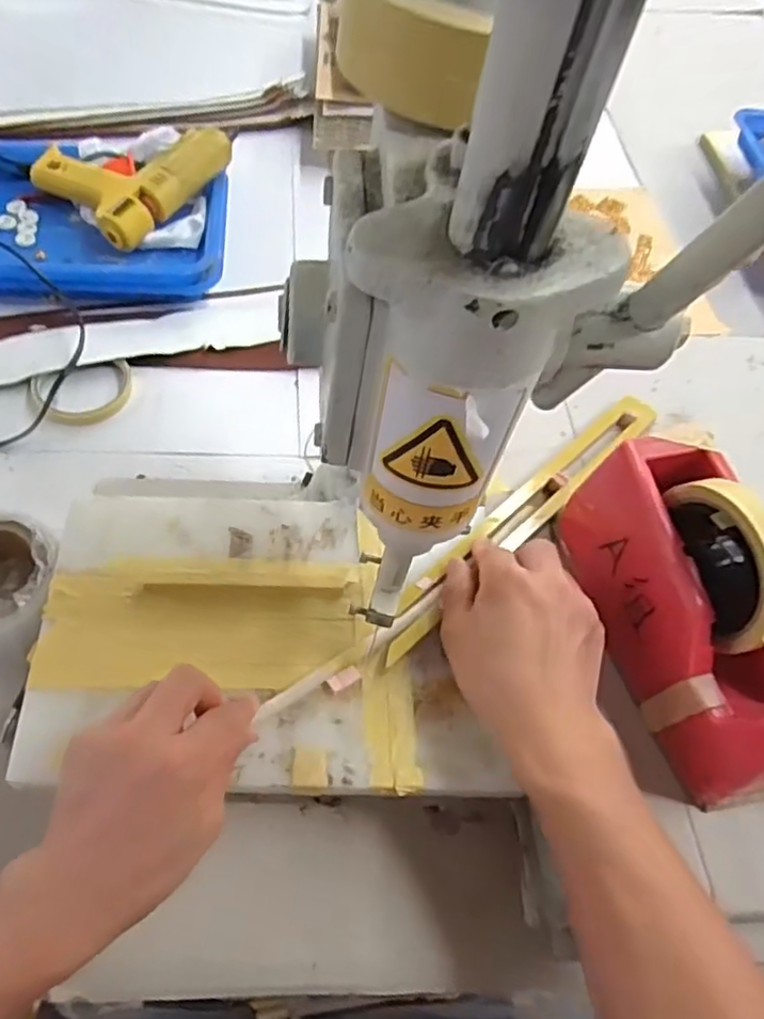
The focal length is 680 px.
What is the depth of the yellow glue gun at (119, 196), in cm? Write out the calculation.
Edge pixels: (29, 177), (232, 152)
Actual size: about 21.6 cm
Size in the image = sqrt((232 - 29)^2 + (177 - 152)^2) = 205 px
Distance = focal length * actual size / size in the image = 680 * 21.6 / 205 = 71.6 cm
